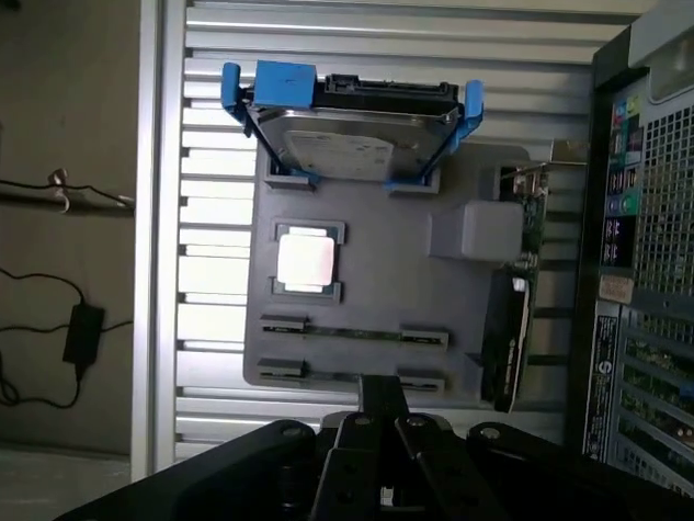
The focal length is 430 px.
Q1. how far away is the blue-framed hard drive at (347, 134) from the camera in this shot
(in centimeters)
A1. 22.0 centimeters

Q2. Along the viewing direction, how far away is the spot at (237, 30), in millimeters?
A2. 350 millimeters

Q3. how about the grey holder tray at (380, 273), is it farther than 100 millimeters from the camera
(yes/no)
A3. yes

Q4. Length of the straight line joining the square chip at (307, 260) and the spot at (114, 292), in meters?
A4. 1.106 meters

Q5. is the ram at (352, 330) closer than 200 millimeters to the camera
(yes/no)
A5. no

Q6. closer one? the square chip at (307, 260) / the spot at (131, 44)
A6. the square chip at (307, 260)

